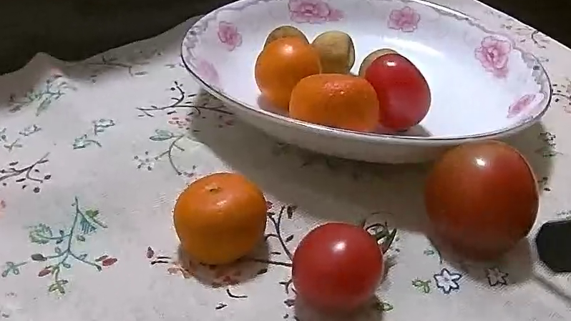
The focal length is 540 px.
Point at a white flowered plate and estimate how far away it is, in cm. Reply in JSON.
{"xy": [489, 88], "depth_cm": 26.3}
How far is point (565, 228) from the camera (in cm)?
14.4
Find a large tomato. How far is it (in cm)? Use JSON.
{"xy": [481, 191], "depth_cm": 16.6}
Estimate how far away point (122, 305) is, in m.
0.167
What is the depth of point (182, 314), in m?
0.165
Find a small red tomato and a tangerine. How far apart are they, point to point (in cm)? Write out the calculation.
Small red tomato: at (338, 262), depth ~ 15.6 cm
Tangerine: at (219, 214), depth ~ 17.2 cm
Difference in the image plane ~ 3.9 cm
Depth difference = 17.2 - 15.6 = 1.6 cm
Distance = sqrt(difference in the image plane**2 + depth difference**2) = sqrt(3.9**2 + 1.6**2) = 4.2 cm
